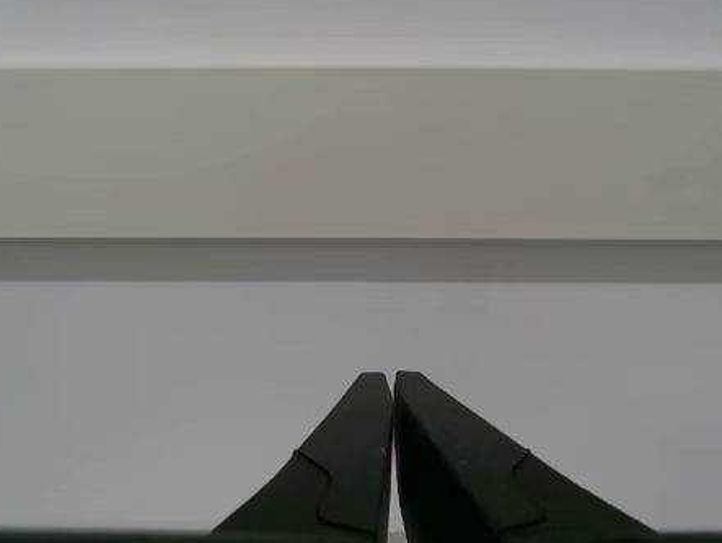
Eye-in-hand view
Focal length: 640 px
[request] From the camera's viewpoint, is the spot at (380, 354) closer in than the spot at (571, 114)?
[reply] no
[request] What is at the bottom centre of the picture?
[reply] black gripper fingers
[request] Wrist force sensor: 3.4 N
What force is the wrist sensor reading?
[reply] The wrist force sensor reads 3.4 N.
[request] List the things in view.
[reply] black gripper fingers, beige-grey horizontal band, pale plain surface
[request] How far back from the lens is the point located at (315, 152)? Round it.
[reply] 46cm
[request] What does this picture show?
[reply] Two black gripper fingers point up from the bottom of the view in front of a plain pale surface crossed by a wide beige-grey horizontal band.
